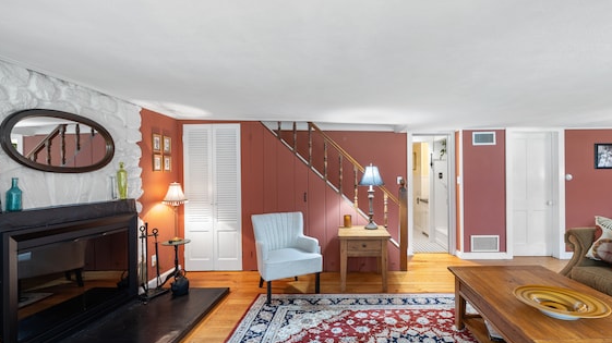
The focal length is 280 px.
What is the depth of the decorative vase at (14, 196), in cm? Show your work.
Edge pixels: (13, 177), (13, 211)
Real size ~ 24.3 cm
Apparent size = 211 - 177 = 34 px
Distance from the camera = focal length * real size / apparent size = 280 * 24.3 / 34 = 200.1 cm
